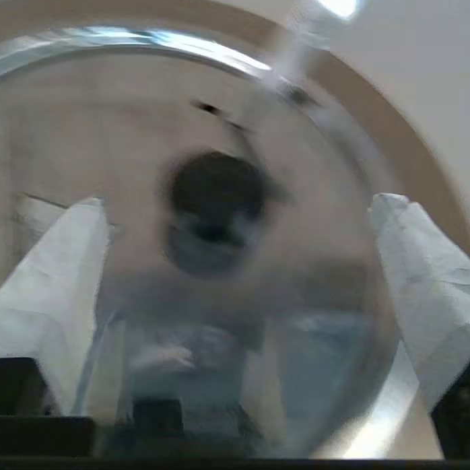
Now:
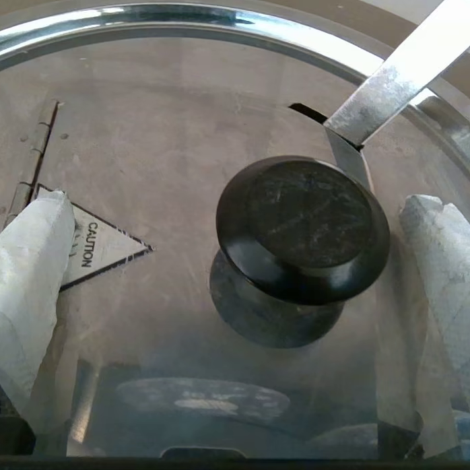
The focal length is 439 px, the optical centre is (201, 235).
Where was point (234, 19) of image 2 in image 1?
[138, 40]
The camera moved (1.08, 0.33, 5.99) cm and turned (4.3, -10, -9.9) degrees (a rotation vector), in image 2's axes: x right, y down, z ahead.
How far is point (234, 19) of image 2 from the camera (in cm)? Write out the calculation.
In image 1: (138, 40)
Lens distortion: small
With the camera's turn undone = (138, 40) rotated by (-4.3, 10, 9.9) degrees = (246, 78)
Shift in y = 78 - 19 = 59 px
Pixels from centre = 78 - 235 = -157 px
Depth = (focal length × move down - pixels from centre × move ahead) / shift = (439 × 0.33 - (-157) × 5.99) / 59 = (144.87 - (-940.43)) / 59 = 1085.3 / 59 = 18.4 cm
